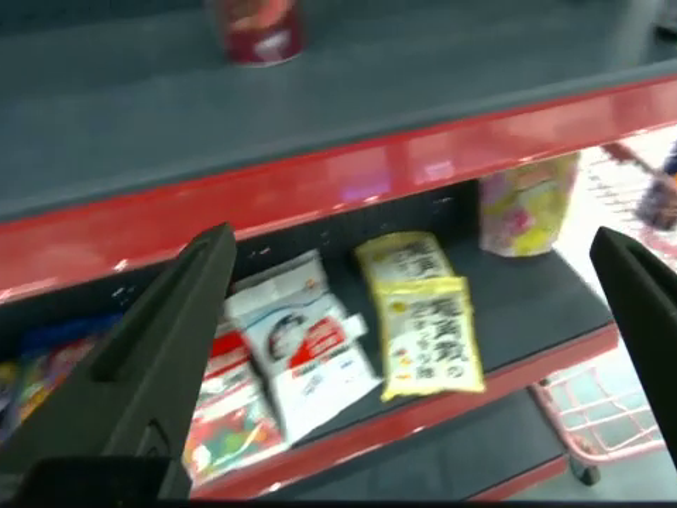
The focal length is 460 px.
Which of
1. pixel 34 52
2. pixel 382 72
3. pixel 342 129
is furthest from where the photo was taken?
pixel 34 52

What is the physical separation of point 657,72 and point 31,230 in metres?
0.424

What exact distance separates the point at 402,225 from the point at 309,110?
496 mm

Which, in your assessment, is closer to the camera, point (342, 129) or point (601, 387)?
point (342, 129)

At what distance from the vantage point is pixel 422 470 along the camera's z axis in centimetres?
90.5

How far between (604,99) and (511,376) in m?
0.423

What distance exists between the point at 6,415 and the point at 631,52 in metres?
0.782

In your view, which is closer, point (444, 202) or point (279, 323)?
point (279, 323)

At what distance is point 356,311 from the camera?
0.702 m

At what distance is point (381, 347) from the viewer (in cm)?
65.0

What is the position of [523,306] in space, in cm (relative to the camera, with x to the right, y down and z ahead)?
(28.8, 8.2, 69.1)

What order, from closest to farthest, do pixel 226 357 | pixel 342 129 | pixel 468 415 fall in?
pixel 342 129
pixel 226 357
pixel 468 415

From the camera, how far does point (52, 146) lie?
31.0 cm

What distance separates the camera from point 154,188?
0.273 metres

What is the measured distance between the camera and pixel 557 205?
71.8cm

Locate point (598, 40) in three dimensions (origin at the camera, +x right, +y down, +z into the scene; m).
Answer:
(0.216, -0.177, 0.366)

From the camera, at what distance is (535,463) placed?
2.928 feet

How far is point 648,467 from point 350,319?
87.4 cm

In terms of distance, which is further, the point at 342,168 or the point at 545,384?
the point at 545,384

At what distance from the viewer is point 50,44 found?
17.36 inches

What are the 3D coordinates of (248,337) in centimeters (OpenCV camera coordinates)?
(-11.8, 11.3, 63.2)

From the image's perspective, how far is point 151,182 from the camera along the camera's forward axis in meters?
0.272

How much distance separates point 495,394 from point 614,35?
46.3 cm
